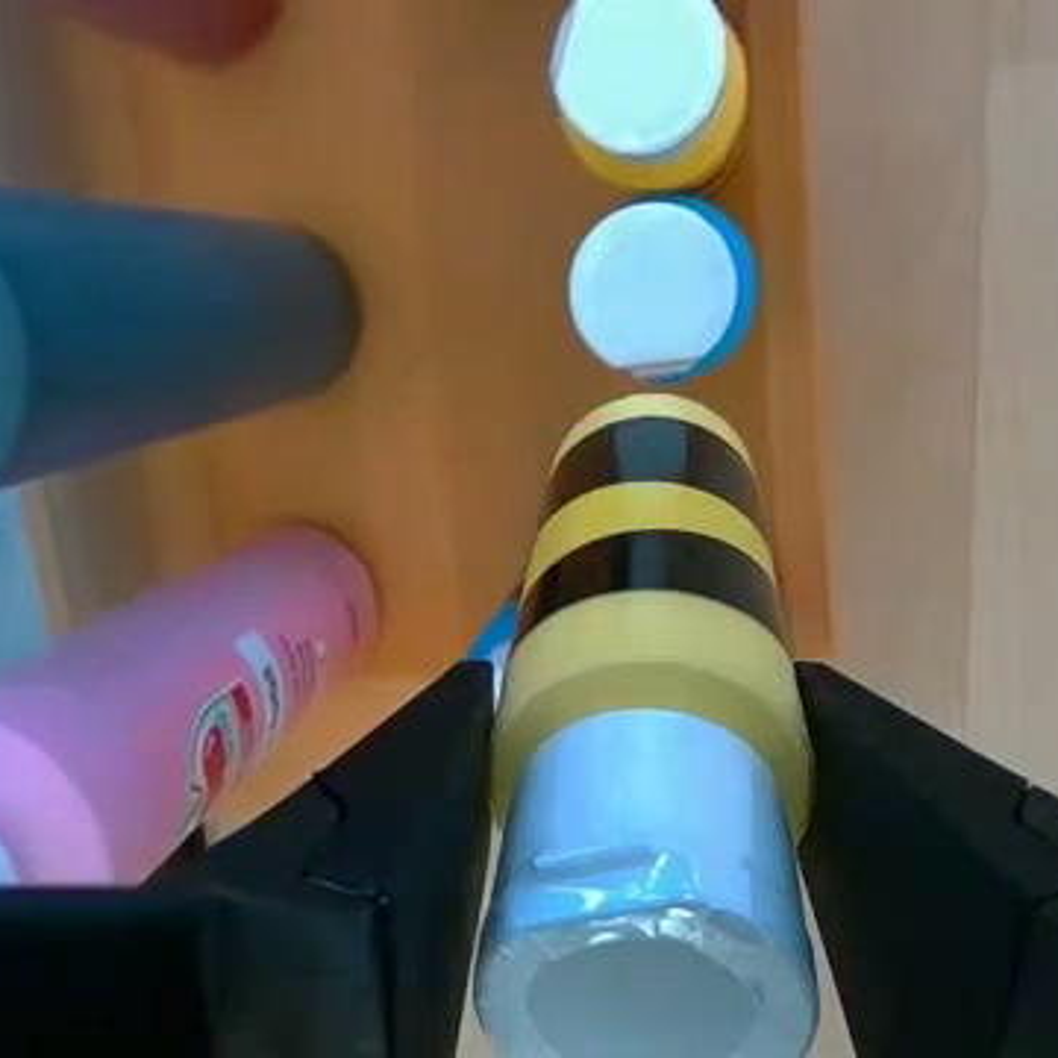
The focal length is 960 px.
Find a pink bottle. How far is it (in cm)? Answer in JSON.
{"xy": [83, 750], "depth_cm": 16.2}
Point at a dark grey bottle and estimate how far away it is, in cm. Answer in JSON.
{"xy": [121, 324], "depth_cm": 16.3}
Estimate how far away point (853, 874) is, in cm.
8.2
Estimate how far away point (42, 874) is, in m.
0.155
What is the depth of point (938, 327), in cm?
23.6
